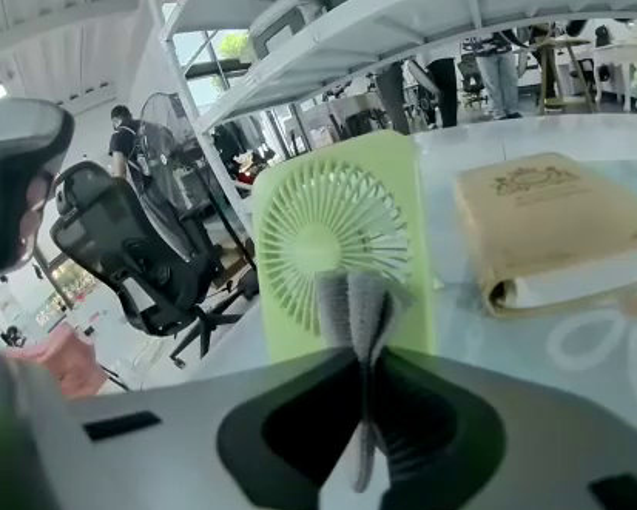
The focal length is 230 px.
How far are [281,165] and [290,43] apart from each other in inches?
18.83

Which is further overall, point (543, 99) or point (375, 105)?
point (375, 105)

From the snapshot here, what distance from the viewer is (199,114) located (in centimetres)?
82.2

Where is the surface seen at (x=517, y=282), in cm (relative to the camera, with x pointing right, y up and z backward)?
(12.7, -2.1, -11.6)

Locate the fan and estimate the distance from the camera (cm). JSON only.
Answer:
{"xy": [337, 234], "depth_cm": 13.6}

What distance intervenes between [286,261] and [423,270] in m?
0.093

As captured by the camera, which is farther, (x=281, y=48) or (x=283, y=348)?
(x=281, y=48)

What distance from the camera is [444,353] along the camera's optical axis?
143 millimetres

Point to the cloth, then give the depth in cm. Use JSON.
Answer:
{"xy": [355, 299], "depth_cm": 10.5}

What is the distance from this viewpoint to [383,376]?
90 mm

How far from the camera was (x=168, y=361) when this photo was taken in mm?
1501

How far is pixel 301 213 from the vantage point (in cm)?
15.2

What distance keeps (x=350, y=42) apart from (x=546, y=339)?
2.462 feet

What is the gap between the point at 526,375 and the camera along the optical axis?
3.89 inches

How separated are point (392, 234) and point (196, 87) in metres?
5.078

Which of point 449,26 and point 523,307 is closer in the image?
point 523,307

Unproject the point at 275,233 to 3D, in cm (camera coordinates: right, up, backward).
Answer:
(-3.1, 1.5, -16.9)

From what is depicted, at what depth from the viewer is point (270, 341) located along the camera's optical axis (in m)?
0.183

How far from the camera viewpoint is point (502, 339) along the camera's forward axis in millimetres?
125
